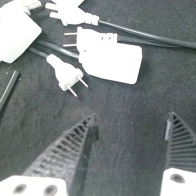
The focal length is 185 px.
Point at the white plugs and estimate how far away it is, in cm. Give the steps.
Position in the image: (63, 73)
Edges: (56, 79), (78, 68)
Span in the image = √((78 − 56)² + (79 − 68)²) = 25 px
Actual span ≈ 2.3 cm
Depth = focal length × actual span ÷ span in the image = 185 × 2.3 ÷ 25 = 17.0 cm
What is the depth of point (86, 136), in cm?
10.8
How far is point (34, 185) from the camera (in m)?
0.074
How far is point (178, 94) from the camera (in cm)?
16.5
